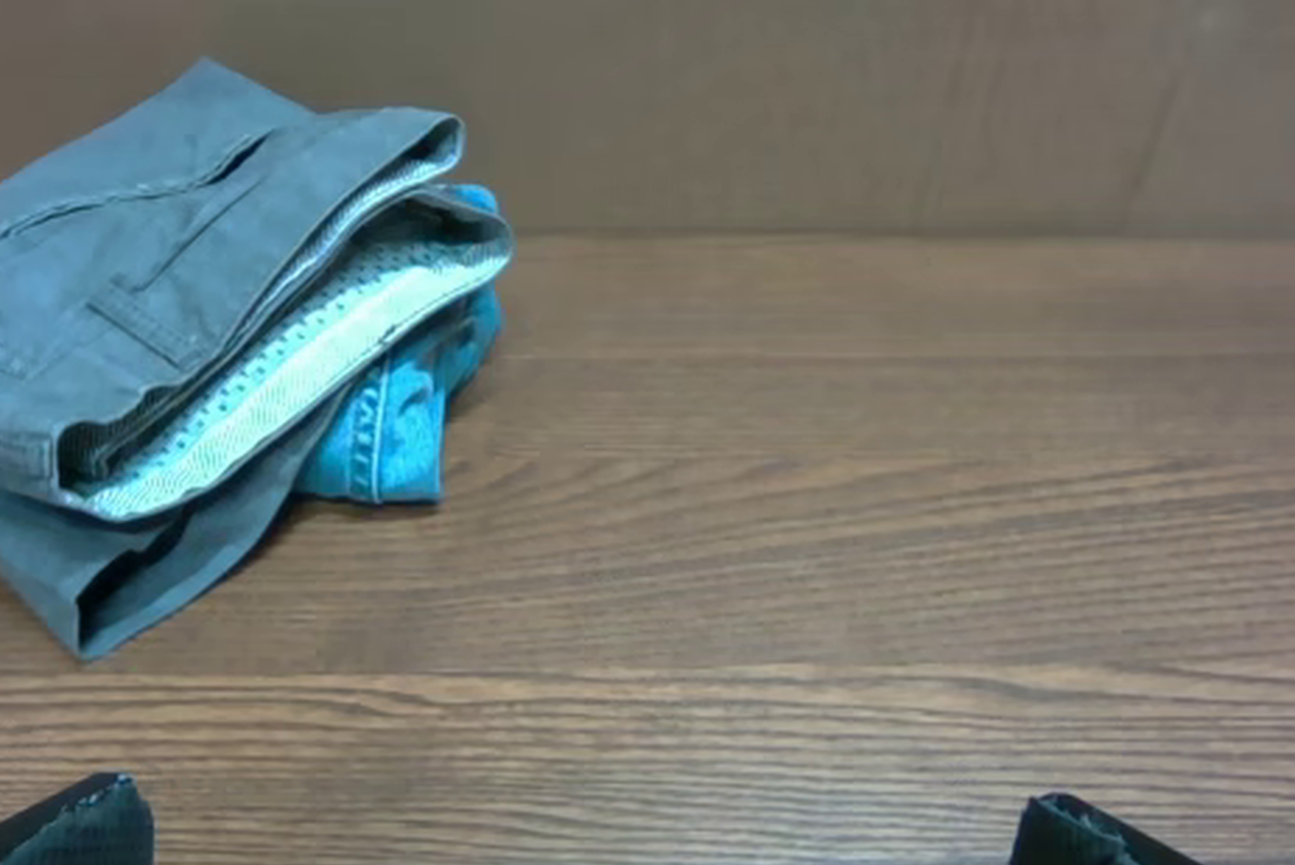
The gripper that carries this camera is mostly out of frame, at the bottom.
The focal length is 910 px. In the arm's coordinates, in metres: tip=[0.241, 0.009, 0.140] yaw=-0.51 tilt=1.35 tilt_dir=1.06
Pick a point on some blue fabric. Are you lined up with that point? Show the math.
Blue fabric: pixel (376, 457)
Spot straight below the gripper: below the picture
Offset right in the picture ≈ -0.084 m
Offset up in the picture ≈ 0.242 m
Picture right, in the arm's axes = (cos(yaw), sin(yaw)) = (cos(-0.51), sin(-0.51)) = (0.873, -0.488)
Picture up, in the arm's axes = (-sin(yaw), cos(yaw)) = (0.488, 0.873)
Move = offset right × picture right + offset up × picture up = -0.084 × (0.873, -0.488) + 0.242 × (0.488, 0.873) = (0.045, 0.252) m
Target = tip + move = (0.241, 0.009) + (0.045, 0.252) = (0.286, 0.261) m
Length of the move = √(0.045² + 0.252²) = 0.256 m
Lined up (within 0.02 m)? 0.256 ≥ 0.02, so no
